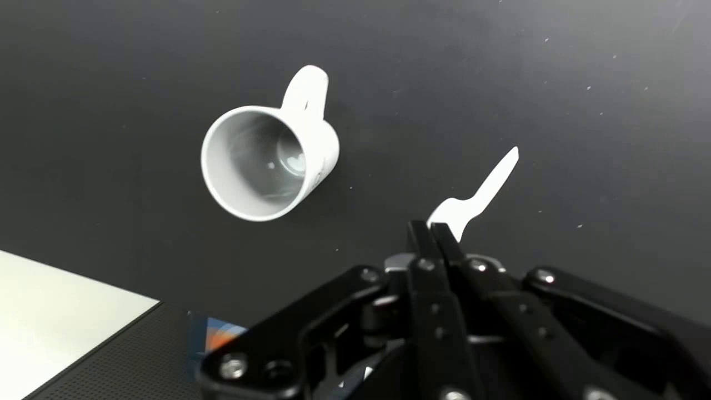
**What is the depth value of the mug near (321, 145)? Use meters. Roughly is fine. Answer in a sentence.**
Looking through the camera, the mug near (321, 145) is about 0.33 meters away.

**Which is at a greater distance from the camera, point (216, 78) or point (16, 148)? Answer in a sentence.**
Seen from the camera, of point (216, 78) and point (16, 148) the further one is point (16, 148).

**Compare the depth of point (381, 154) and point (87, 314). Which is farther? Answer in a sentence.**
For point (381, 154) versus point (87, 314), the deeper object is point (87, 314).

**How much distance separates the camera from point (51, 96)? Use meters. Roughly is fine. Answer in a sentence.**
Point (51, 96) has a depth from the camera of 0.47 meters.

